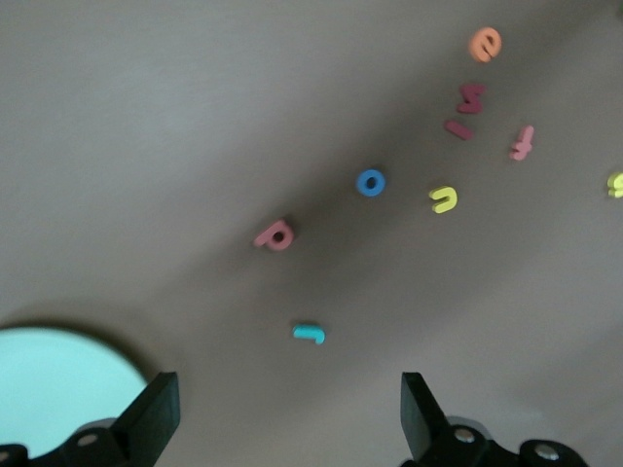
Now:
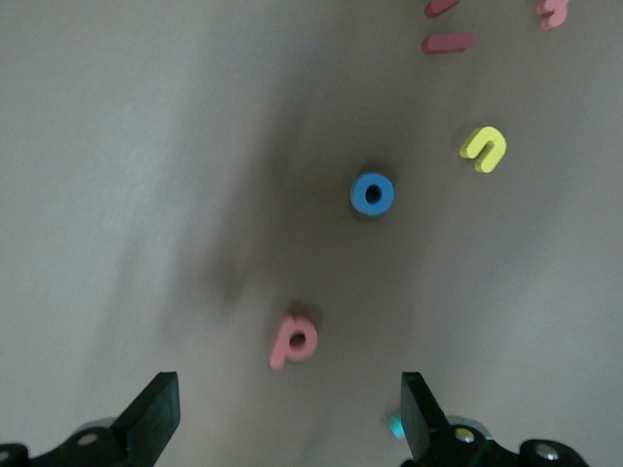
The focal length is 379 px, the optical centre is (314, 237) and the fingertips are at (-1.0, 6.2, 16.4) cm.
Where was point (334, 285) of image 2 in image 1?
[318, 220]
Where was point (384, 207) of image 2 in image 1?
[374, 193]
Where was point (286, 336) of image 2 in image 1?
[274, 231]
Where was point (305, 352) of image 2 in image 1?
[278, 246]
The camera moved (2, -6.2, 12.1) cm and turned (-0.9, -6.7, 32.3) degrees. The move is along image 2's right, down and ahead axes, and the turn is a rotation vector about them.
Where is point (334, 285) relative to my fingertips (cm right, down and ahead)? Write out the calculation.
Match in image 1: (318, 220)
Lens distortion: small
Without the rotation = (318, 220) rotated by (0.9, 6.7, -32.3) degrees = (349, 202)
Disparity in y = 202 - 285 = -83 px
Pixels from centre = 202 - 237 = -35 px
Depth = (focal length × move down - pixels from centre × move ahead) / disparity = (379 × (-6.2) - (-35) × 12.1) / (-83) = (-2349.8 - (-423.5)) / (-83) = -1926.3 / (-83) = 23.2 cm
Right of the camera = (x - centre x) × depth / focal length = (334 - 314) × 23.2 / 379 = 1.2 cm
Down from the camera = (y - centre y) × depth / focal length = (285 - 237) × 23.2 / 379 = 2.9 cm
From the fingertips = (right, down, depth) - fingertips = (1.2, 2.9, 23.2) - (-1.0, 6.2, 16.4) = (2.2, -3.3, 6.8) cm
Between the fingers? no
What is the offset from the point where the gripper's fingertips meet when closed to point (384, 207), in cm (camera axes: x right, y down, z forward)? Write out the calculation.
Match in image 1: (374, 193)
Lens distortion: small
Without the rotation = (374, 193) rotated by (0.9, 6.7, -32.3) degrees = (383, 148)
Disparity in y = 148 - 207 = -59 px
Pixels from centre = 148 - 237 = -89 px
Depth = (focal length × move down - pixels from centre × move ahead) / disparity = (379 × (-6.2) - (-89) × 12.1) / (-59) = (-2349.8 - (-1076.9)) / (-59) = -1272.9 / (-59) = 21.6 cm
Right of the camera = (x - centre x) × depth / focal length = (384 - 314) × 21.6 / 379 = 4.0 cm
Down from the camera = (y - centre y) × depth / focal length = (207 - 237) × 21.6 / 379 = -1.7 cm
From the fingertips = (right, down, depth) - fingertips = (4.0, -1.7, 21.6) - (-1.0, 6.2, 16.4) = (5.0, -7.9, 5.2) cm
Between the fingers? no
